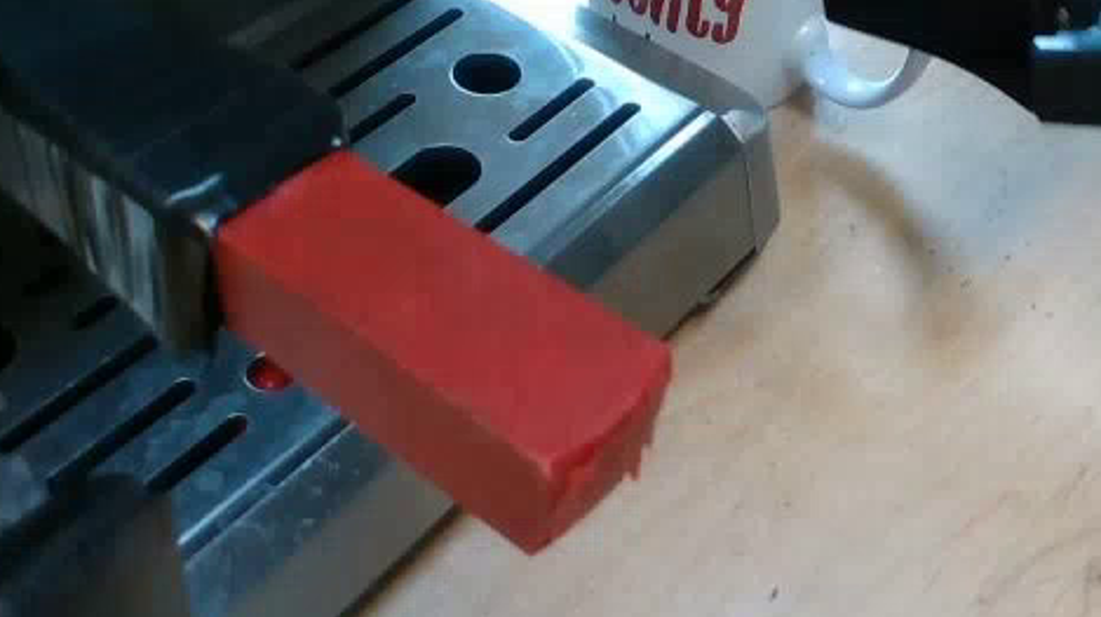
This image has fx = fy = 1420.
Q1. What is the depth value of the slotted metal drip tray located at (34, 383)?
A1. 0.303 m

Q2. Estimate the physical length of the red block from the picture.
A2. 0.048 m

Q3. How much is the width of the red block?
A3. 0.023 m

Q4. Could you estimate how far the red block is from the camera?
A4. 0.137 m

